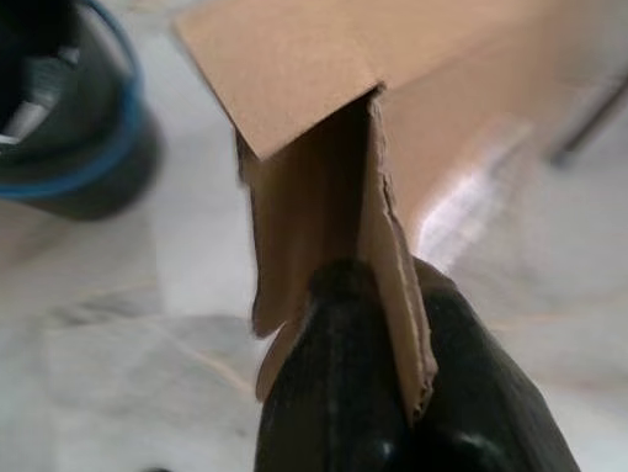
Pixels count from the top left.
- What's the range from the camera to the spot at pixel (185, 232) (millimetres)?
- approximately 802 millimetres
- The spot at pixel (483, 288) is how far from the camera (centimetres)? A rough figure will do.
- approximately 69 centimetres
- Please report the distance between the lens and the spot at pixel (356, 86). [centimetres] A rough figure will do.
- approximately 9 centimetres
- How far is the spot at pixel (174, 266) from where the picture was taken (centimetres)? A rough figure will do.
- approximately 79 centimetres
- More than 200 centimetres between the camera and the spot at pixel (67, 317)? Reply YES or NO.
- NO
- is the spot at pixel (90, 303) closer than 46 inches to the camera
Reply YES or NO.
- YES
